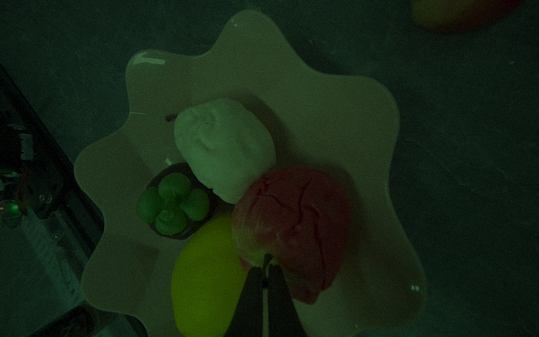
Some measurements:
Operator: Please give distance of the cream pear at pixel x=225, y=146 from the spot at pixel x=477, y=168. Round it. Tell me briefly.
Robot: Around 19 centimeters, point to point.
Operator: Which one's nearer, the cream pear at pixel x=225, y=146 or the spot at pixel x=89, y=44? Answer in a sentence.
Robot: The cream pear at pixel x=225, y=146 is the nearer one.
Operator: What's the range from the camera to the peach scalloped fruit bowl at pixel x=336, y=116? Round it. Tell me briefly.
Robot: Depth: 12 centimeters.
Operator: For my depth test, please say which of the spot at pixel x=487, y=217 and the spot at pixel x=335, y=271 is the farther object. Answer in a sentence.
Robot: The spot at pixel x=487, y=217 is further.
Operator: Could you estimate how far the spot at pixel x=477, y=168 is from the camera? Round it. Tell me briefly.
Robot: Somewhere near 14 centimeters.
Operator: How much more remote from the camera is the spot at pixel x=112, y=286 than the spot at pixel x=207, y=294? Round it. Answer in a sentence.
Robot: The spot at pixel x=112, y=286 is 4 centimeters farther back.
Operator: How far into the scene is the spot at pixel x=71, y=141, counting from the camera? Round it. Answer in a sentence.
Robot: The spot at pixel x=71, y=141 sits about 26 centimeters away.
